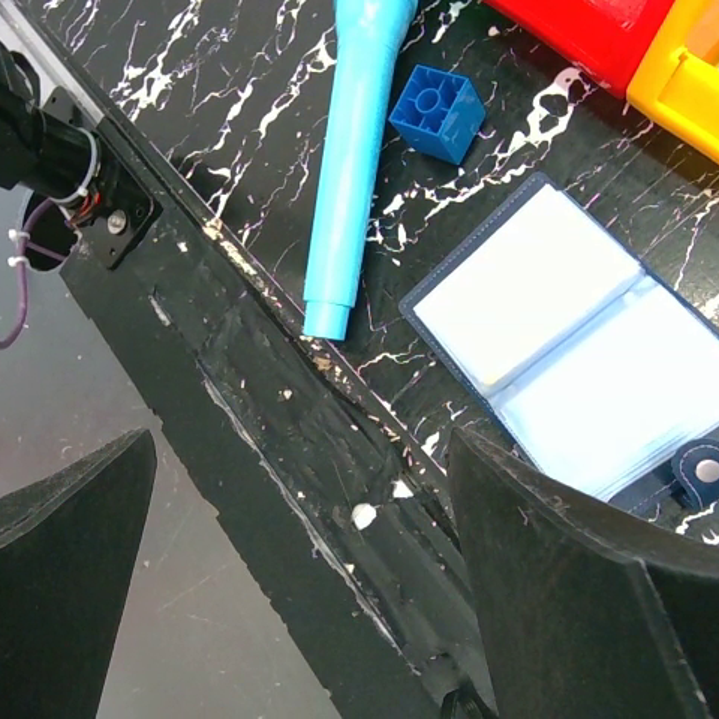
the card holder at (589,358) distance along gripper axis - 0.104 meters
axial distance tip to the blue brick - 0.217 meters
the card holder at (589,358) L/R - Right
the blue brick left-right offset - 0.071 meters to the right
